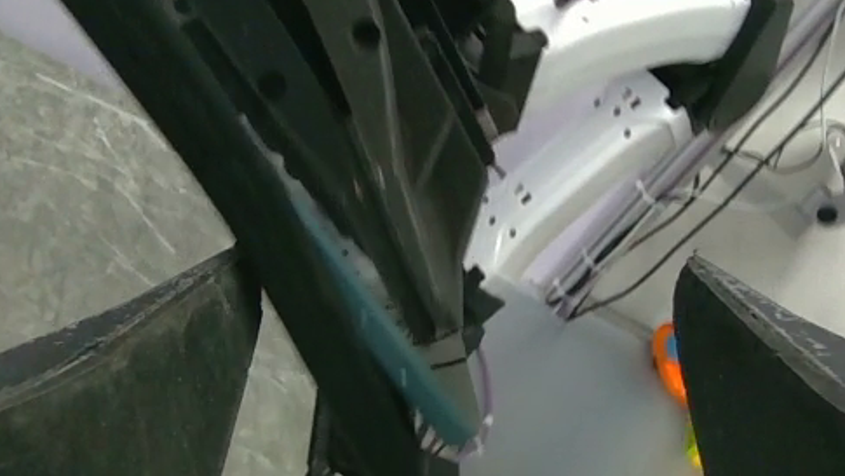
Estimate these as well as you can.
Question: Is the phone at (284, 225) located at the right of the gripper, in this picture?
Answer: Nope

